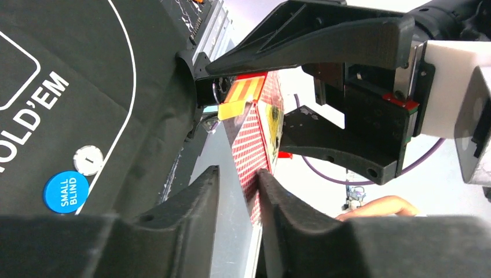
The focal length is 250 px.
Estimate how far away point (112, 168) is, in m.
0.362
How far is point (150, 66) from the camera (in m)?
0.434
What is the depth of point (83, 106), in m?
0.325
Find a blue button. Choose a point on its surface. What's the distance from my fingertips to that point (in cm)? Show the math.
Where the fingertips would meet: at (237, 171), depth ≈ 14.9 cm
Blue button: at (67, 186), depth ≈ 29.9 cm
Ahead = object depth - fingertip depth = 29.9 - 14.9 = 15.0 cm
Right of the fingertips ≈ -20.7 cm
Down from the fingertips ≈ 3.7 cm
Distance = sqrt(ahead^2 + right^2 + down^2) = sqrt(15.0^2 + (-20.7)^2 + 3.7^2) = 25.8 cm
